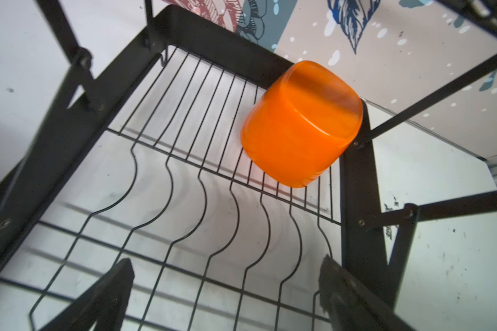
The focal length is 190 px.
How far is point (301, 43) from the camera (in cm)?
37.6
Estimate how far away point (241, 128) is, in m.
0.233
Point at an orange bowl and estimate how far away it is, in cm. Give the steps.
Position in the image: (303, 122)
Edge pixels: (264, 94), (340, 155)
Size in the image = √((340 - 264)² + (155 - 94)²) = 97 px
Physical size ≈ 9.2 cm
Distance from the camera = focal length · physical size / size in the image = 190 · 9.2 / 97 = 18.0 cm
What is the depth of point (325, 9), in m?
0.327
